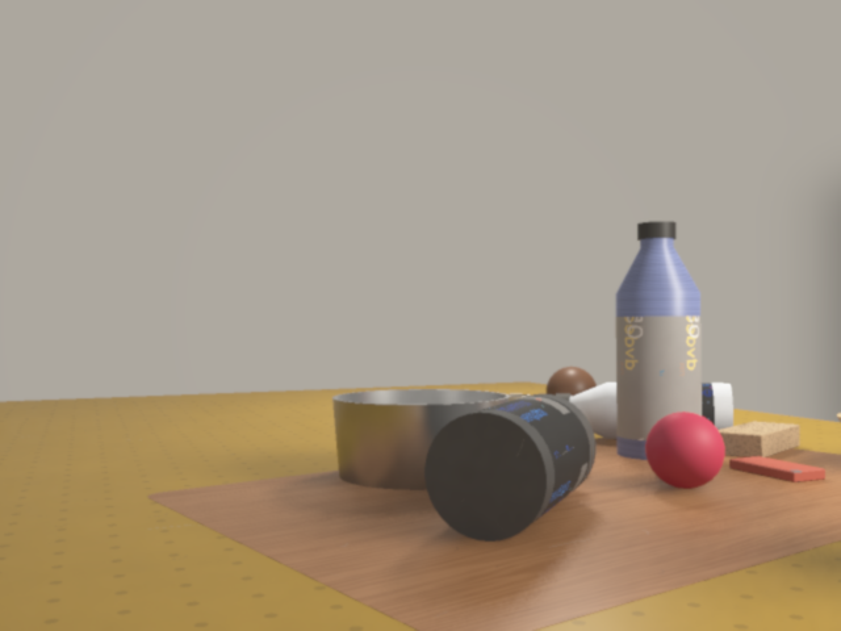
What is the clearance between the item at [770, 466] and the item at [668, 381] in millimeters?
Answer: 44 millimeters
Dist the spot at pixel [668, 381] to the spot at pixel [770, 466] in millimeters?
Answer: 100 millimeters
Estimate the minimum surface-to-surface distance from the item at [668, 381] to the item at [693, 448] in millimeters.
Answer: 84 millimeters
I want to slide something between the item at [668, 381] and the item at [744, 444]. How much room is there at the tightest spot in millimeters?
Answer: 10 millimeters
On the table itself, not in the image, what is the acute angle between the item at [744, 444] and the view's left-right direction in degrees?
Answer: 48 degrees
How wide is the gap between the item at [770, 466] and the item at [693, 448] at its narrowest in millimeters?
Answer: 54 millimeters
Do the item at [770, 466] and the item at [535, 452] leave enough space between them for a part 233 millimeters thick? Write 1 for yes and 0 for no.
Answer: 0
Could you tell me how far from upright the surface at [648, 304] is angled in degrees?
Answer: 0 degrees
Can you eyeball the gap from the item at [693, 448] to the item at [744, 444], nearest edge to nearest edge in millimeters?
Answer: 122 millimeters
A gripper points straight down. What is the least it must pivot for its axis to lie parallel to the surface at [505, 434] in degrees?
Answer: 0 degrees
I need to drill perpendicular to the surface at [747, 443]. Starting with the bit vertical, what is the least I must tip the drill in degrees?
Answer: 90 degrees
